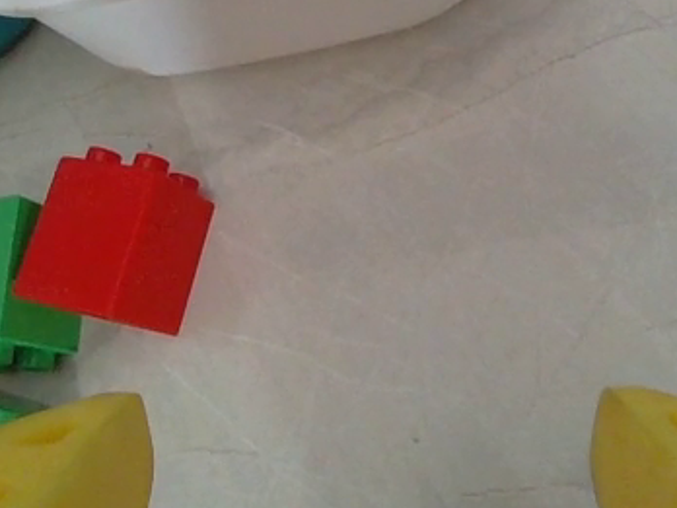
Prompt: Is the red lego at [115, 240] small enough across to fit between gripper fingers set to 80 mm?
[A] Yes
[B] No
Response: [A] Yes

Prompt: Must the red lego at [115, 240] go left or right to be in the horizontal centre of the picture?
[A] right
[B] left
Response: [A] right

